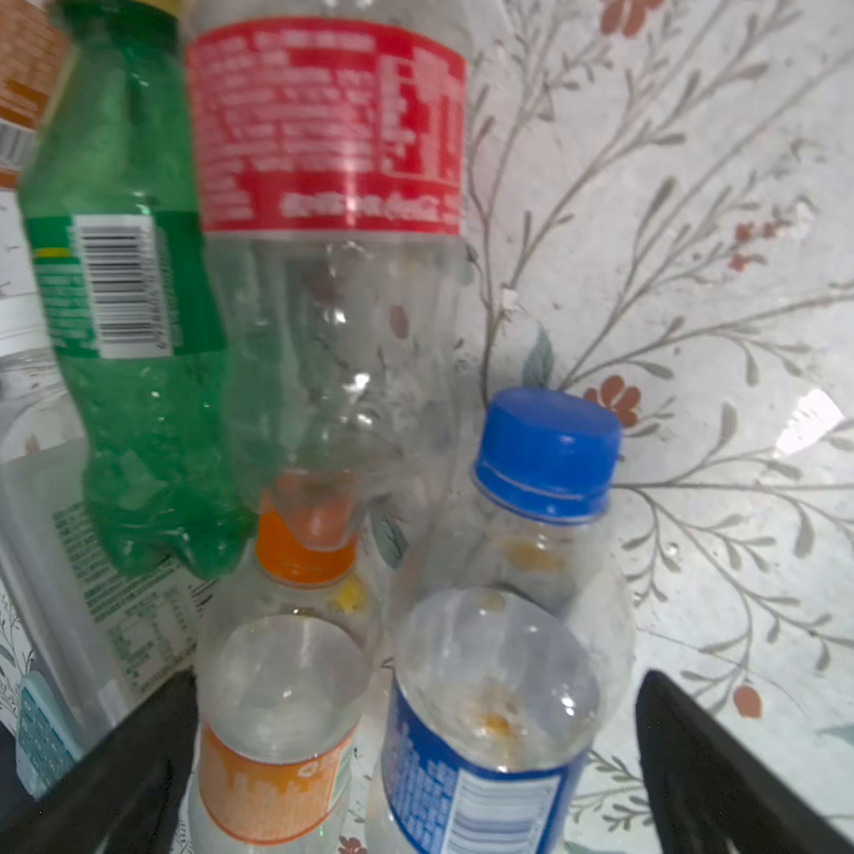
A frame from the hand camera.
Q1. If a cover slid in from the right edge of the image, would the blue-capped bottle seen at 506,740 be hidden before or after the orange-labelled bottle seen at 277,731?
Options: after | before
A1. before

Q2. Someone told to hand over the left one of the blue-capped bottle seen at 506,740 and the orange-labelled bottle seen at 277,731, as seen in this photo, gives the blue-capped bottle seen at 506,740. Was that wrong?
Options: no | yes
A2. yes

